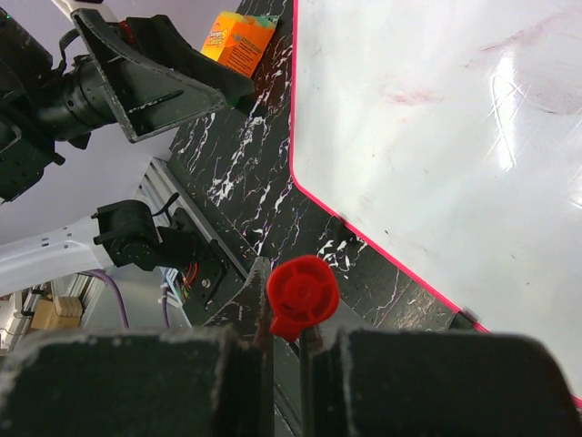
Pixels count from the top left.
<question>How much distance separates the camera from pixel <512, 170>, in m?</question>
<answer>0.206 m</answer>
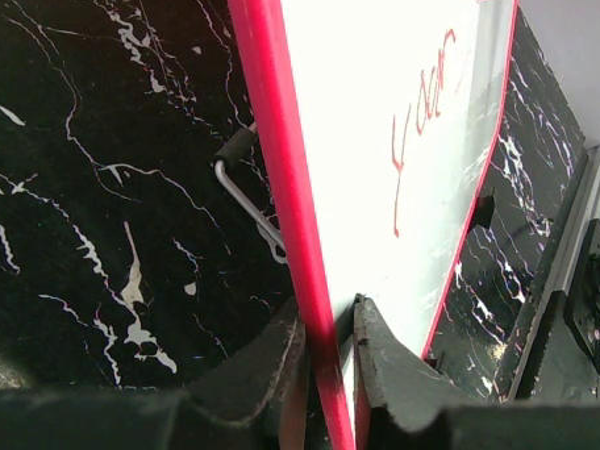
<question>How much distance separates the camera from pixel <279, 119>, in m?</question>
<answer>0.083 m</answer>
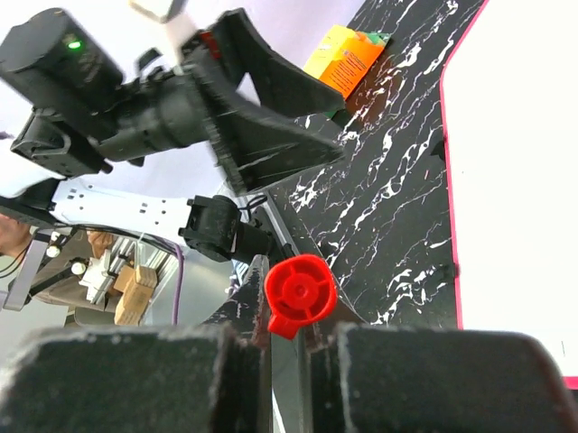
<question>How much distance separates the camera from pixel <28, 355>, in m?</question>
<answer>0.035 m</answer>
